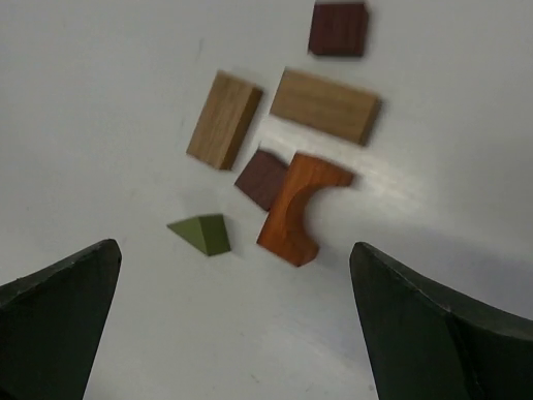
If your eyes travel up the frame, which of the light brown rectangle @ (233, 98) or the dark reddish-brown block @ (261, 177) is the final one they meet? the light brown rectangle
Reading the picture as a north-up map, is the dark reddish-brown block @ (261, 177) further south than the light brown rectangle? yes
